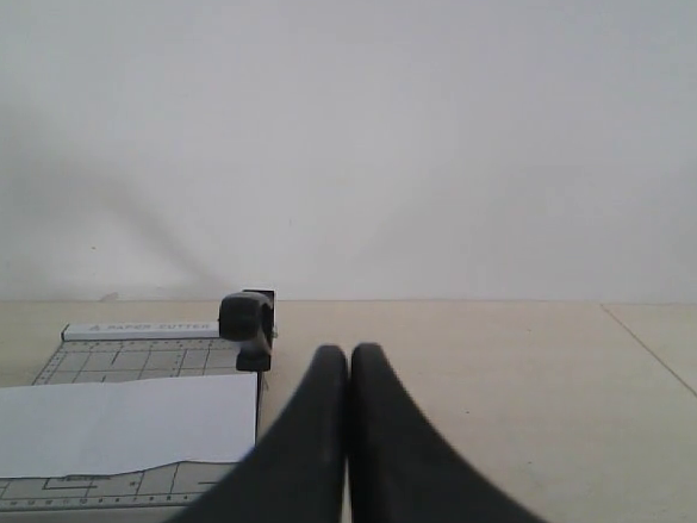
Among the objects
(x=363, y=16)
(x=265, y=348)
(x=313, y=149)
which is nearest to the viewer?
(x=265, y=348)

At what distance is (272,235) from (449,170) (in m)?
0.216

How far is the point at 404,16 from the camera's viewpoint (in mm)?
578

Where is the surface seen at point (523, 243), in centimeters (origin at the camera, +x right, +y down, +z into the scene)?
(20.7, -2.1, 69.6)

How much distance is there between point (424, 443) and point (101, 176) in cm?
63.9

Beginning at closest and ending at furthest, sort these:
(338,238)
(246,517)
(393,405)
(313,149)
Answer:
(246,517), (393,405), (313,149), (338,238)

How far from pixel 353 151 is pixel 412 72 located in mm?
105

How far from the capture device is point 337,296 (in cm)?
72.0

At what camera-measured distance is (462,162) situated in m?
0.649

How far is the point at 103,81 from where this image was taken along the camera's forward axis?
59.8 cm

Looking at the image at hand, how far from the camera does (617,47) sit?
0.598 metres

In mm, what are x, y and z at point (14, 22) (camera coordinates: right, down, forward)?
(-328, -235, 570)

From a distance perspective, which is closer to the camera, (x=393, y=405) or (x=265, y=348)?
(x=393, y=405)

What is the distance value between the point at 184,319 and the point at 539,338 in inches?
15.49

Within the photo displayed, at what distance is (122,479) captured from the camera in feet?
1.291

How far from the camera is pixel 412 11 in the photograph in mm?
576

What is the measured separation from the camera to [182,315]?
0.682m

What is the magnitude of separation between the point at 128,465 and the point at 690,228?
2.102 ft

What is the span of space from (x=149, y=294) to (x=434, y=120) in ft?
1.281

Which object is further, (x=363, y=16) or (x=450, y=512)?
(x=363, y=16)

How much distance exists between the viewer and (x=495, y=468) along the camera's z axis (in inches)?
18.35

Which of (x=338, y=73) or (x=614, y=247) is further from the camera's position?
(x=614, y=247)

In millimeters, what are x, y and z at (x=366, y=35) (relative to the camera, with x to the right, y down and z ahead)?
(18, -230, 585)
